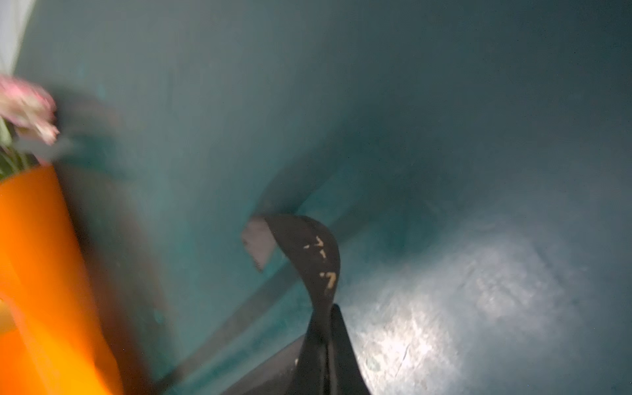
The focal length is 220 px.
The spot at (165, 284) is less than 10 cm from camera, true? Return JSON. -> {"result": false}
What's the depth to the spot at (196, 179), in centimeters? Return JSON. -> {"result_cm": 18.7}
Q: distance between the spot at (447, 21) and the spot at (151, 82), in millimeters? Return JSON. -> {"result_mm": 236}
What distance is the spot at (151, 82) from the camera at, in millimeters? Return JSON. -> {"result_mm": 201}
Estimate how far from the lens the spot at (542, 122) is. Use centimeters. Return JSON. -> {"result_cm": 10.4}
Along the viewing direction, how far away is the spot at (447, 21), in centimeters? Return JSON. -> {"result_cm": 11.5}
